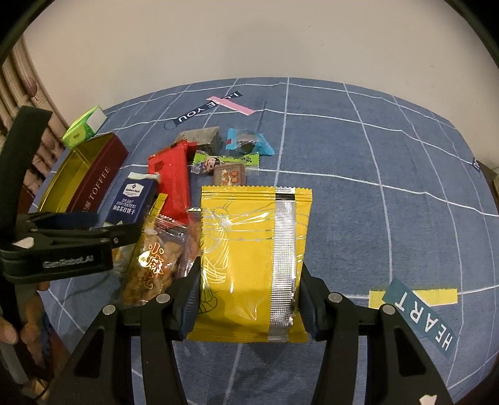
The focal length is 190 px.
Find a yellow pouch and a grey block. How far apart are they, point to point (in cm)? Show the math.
Yellow pouch: at (246, 249), depth ≈ 10.6 cm
Grey block: at (203, 137), depth ≈ 22.3 cm
Difference across the image ≈ 12.7 cm
Depth difference = 22.3 - 10.6 = 11.7 cm
Total distance = √(difference across the image² + depth difference²) = √(12.7² + 11.7²) = 17.3 cm
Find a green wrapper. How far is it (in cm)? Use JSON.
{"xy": [220, 159], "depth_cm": 21.1}
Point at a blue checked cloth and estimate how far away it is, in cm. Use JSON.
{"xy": [390, 162], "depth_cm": 20.1}
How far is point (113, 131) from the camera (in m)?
0.359
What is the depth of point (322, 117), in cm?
25.9
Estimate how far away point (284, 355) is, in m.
0.119
